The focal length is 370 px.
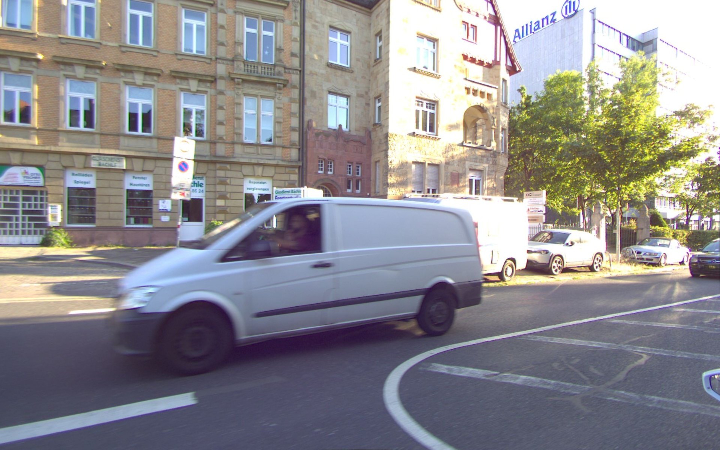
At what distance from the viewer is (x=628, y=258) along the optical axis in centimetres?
1677

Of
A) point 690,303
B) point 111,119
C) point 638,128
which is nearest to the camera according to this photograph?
point 690,303

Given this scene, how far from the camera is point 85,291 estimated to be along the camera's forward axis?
7.55m

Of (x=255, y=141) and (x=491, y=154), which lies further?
(x=491, y=154)

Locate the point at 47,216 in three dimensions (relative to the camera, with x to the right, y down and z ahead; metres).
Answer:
(-13.71, -0.46, 16.05)

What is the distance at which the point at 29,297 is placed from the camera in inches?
264

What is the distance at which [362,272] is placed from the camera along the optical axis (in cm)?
462

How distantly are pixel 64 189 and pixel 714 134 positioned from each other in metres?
40.1

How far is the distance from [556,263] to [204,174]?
1600cm

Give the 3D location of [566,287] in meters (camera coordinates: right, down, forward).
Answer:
(5.40, 1.52, 9.79)

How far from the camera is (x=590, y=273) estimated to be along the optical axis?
13.4 metres

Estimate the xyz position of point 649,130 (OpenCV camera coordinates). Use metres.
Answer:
(12.58, -4.09, 16.20)

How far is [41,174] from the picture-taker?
52.9 ft

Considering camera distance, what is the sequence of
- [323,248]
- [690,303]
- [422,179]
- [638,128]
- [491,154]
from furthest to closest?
[491,154] > [422,179] > [638,128] > [690,303] > [323,248]

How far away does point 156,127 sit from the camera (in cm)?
1738

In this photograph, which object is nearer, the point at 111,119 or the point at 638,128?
the point at 638,128

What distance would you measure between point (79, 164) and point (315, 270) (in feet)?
58.1

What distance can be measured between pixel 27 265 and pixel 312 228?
9770mm

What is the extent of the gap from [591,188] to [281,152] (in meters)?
26.7

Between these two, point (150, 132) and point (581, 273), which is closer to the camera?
point (581, 273)

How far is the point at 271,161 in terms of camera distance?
1887 cm

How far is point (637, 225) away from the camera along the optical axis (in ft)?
87.4

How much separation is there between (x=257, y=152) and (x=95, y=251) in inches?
323
